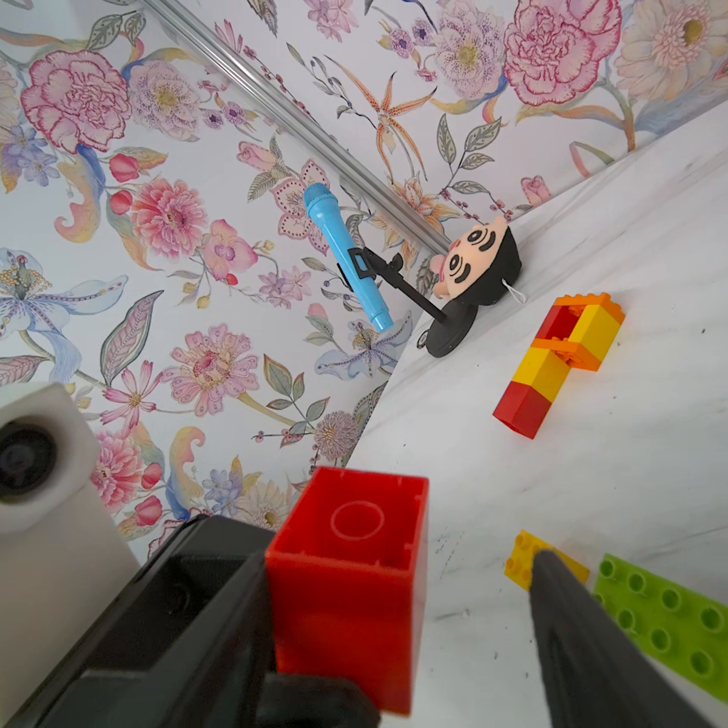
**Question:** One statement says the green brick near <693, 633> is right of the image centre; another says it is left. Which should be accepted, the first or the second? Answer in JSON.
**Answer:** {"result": "the first"}

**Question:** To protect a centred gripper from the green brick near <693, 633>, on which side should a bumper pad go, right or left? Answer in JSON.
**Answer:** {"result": "right"}

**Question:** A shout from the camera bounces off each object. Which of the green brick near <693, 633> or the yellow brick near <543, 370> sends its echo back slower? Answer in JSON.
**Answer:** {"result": "the yellow brick"}

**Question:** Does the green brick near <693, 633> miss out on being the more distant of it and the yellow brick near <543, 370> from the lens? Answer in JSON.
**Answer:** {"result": "yes"}

